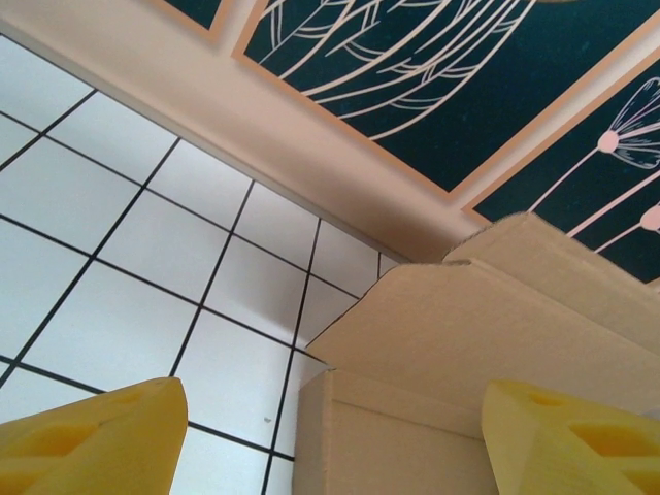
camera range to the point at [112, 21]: 43.8 centimetres.
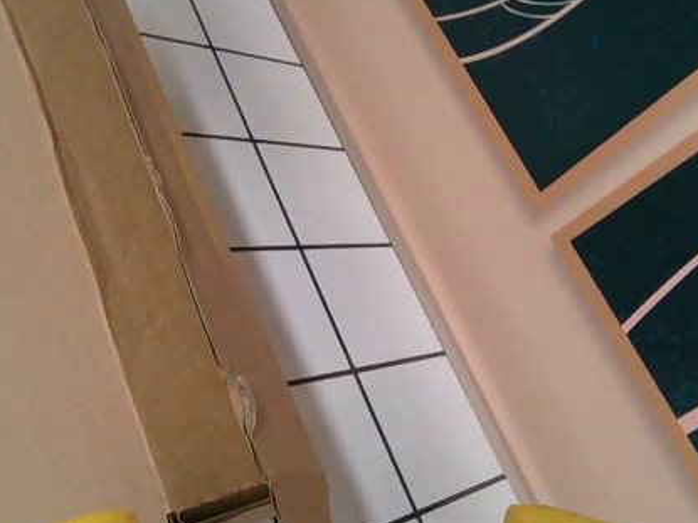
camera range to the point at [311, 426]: 40.1 centimetres.
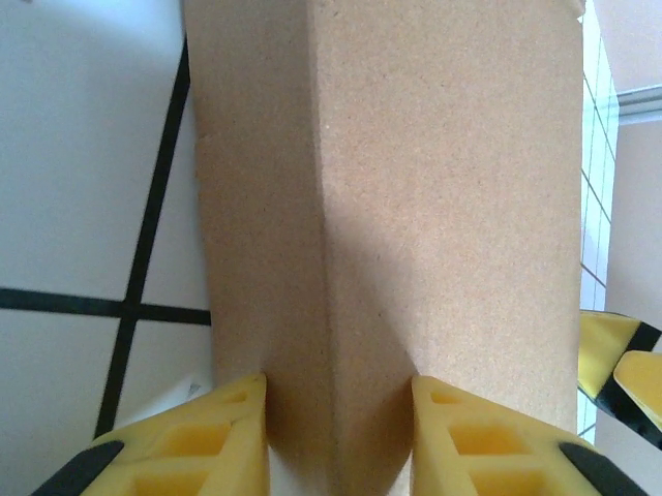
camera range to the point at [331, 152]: 7.3 centimetres.
